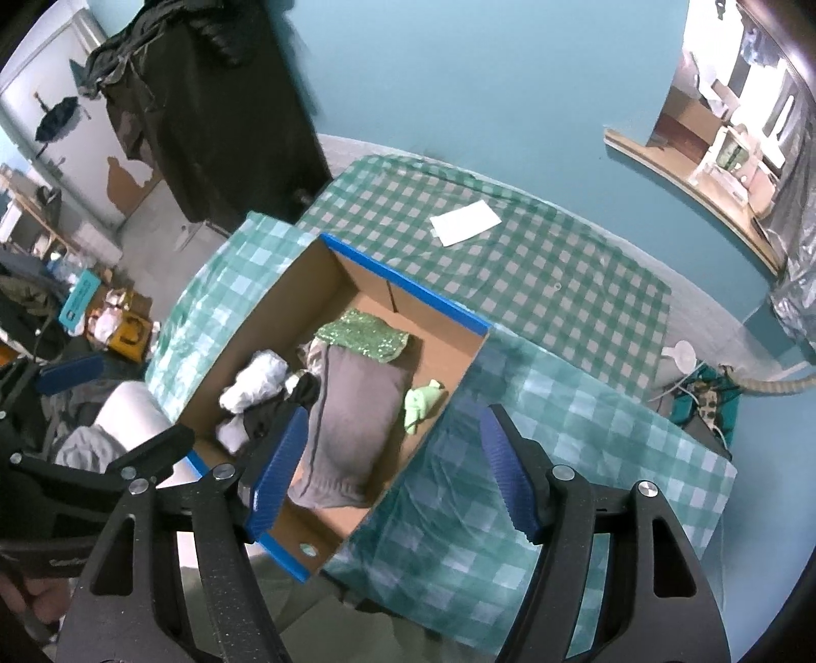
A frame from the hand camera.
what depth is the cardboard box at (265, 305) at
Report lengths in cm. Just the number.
33.5

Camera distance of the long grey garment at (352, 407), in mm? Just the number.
328

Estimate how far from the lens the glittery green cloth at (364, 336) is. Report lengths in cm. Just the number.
37.0

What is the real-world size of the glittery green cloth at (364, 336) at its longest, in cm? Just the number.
9.8

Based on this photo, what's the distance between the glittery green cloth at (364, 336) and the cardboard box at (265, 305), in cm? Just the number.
12.1

